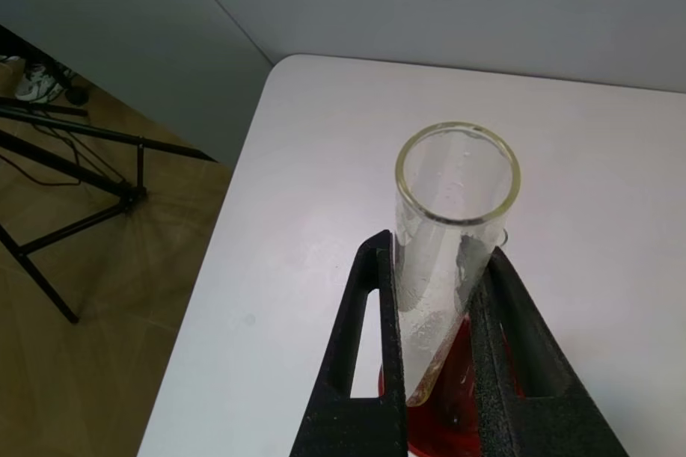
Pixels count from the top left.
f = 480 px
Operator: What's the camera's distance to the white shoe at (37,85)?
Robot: 65 inches
